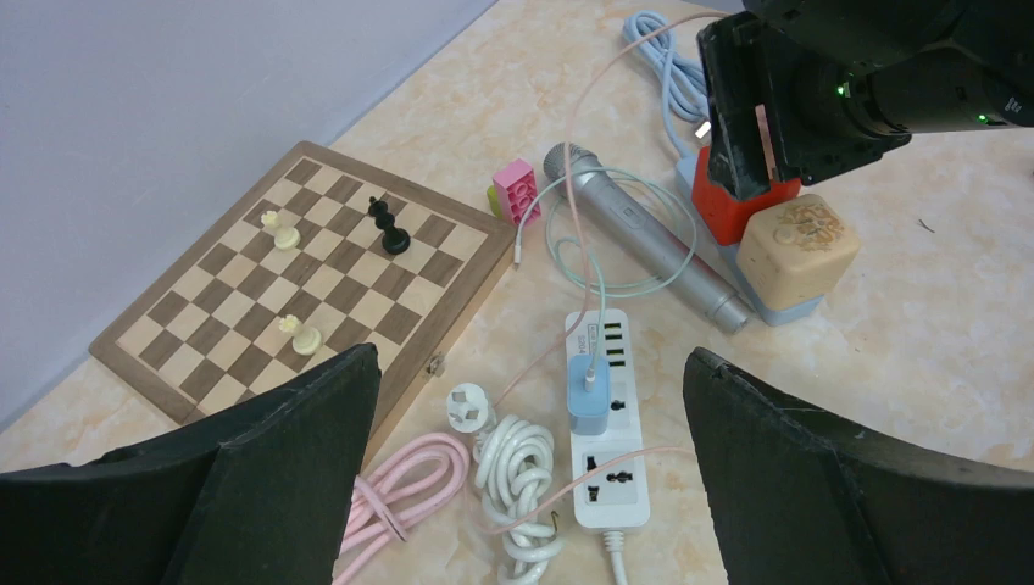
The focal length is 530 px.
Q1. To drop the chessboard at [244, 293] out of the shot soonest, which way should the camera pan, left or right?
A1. right

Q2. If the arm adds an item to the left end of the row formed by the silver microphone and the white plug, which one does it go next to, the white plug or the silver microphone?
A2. the white plug

